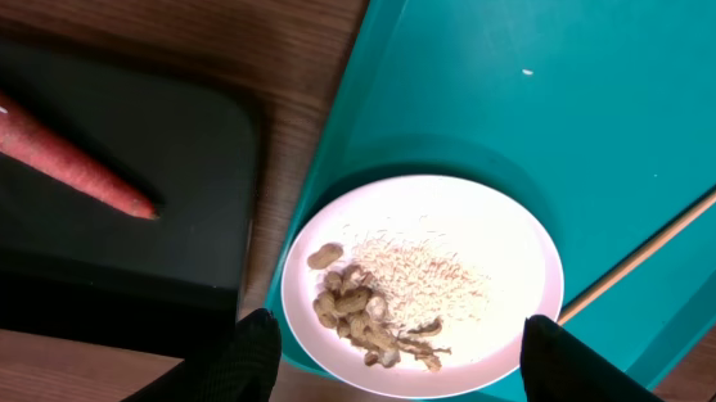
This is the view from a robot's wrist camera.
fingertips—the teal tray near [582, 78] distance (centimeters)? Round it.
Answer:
around 20 cm
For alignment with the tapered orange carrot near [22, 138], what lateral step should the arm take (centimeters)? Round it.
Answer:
left 21 cm
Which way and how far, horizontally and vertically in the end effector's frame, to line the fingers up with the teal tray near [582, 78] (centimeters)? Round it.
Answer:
right 10 cm / up 2 cm
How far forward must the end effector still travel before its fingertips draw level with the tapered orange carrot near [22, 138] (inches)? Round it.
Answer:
around 6 in
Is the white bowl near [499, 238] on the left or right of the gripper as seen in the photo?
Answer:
right
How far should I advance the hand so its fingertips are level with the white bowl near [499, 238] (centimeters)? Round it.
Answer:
around 16 cm
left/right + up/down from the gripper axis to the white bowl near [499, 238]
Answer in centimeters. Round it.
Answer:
right 6 cm / down 8 cm
